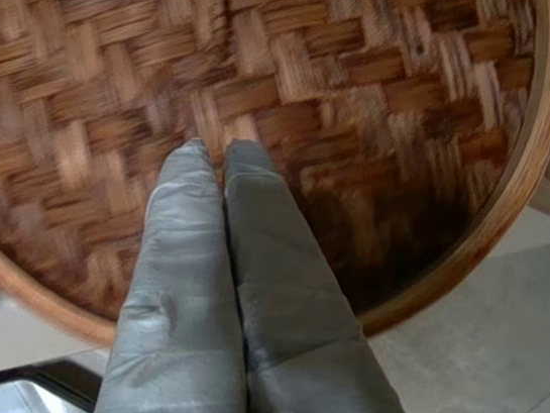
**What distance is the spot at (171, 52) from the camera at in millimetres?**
243 mm

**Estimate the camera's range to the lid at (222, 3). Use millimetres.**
245 mm

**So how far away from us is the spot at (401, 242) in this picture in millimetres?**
254 mm

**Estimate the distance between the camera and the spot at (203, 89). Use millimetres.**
244 mm

